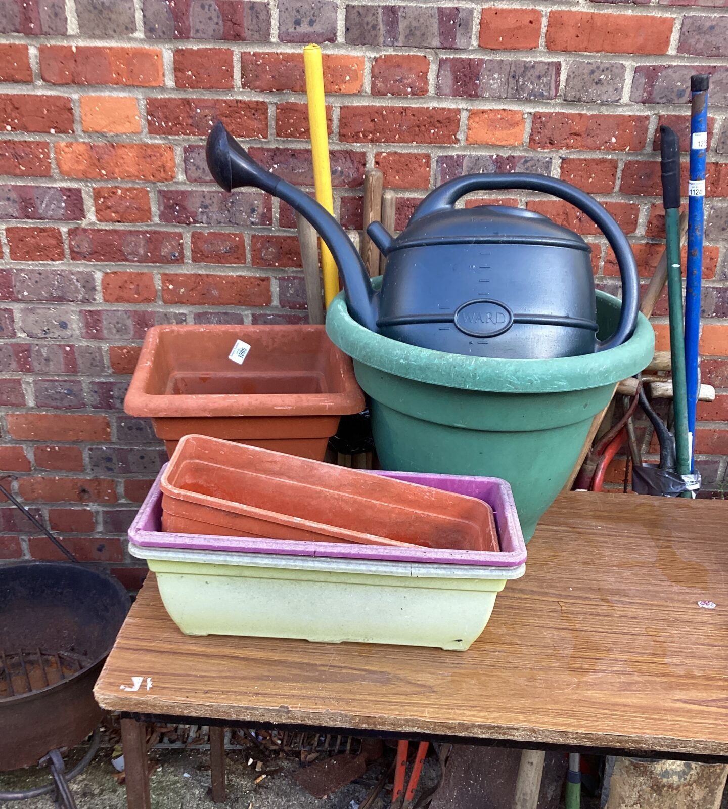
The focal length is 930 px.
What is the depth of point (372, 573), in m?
1.140
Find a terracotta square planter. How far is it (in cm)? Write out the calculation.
Location: (246, 392)
Opposite edges: (132, 378), (363, 396)
Apparent size = √((363 - 132)² + (396 - 378)²) = 232 px
Real size ≈ 37.8 cm
Distance from the camera = focal length × real size / apparent size = 930 × 37.8 / 232 = 151.5 cm
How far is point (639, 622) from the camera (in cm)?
130.2
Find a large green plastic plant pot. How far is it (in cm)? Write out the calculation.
Location: (489, 405)
Opposite edges: (370, 400), (605, 405)
Apparent size = √((605 - 370)² + (405 - 400)²) = 235 px
Real size ≈ 32.1 cm
Distance from the camera = focal length × real size / apparent size = 930 × 32.1 / 235 = 127.0 cm
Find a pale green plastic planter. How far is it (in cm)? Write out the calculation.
Location: (320, 588)
Opposite edges: (158, 585), (492, 608)
Apparent size = √((492 - 158)² + (608 - 585)²) = 335 px
Real size ≈ 42.3 cm
Distance from the camera = focal length × real size / apparent size = 930 × 42.3 / 335 = 117.4 cm
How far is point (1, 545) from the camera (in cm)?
201.6
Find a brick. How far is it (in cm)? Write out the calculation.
Location: (410, 26)
Opposite edges: (346, 24), (471, 28)
Apparent size = √((471 - 346)² + (28 - 24)²) = 125 px
Real size ≈ 21.3 cm
Distance from the camera = focal length × real size / apparent size = 930 × 21.3 / 125 = 158.5 cm
